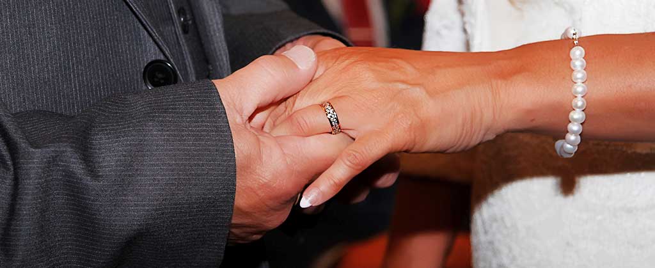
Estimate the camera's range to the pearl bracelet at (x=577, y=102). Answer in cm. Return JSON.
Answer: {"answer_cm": 49}
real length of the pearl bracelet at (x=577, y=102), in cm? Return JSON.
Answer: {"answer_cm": 6}
